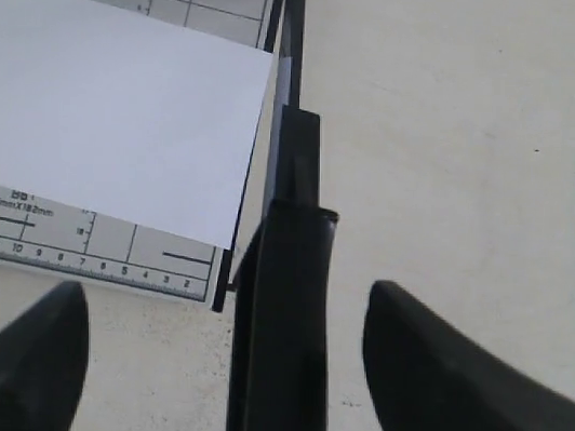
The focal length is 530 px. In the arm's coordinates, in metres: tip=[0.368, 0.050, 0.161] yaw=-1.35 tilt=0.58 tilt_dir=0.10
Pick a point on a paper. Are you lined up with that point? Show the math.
Paper: at (110, 111)
Going straight down, the gripper lands at: (200, 303)
Error right in the image ≈ -0.047 m
Error up in the image ≈ 0.093 m
Image right, in the arm's axes = (cos(yaw), sin(yaw)) = (cos(-1.35), sin(-1.35)) = (0.219, -0.976)
Image up, in the arm's axes = (-sin(yaw), cos(yaw)) = (0.976, 0.219)
Move = error right · image right + error up · image up = -0.047 · (0.219, -0.976) + 0.093 · (0.976, 0.219) = (0.080, 0.066) m
Goal = tip + move = (0.368, 0.050) + (0.080, 0.066) = (0.448, 0.116) m
Distance to move = √(0.080² + 0.066²) = 0.104 m
Lined up (within 0.02 m)? 0.104 ≥ 0.02, so no
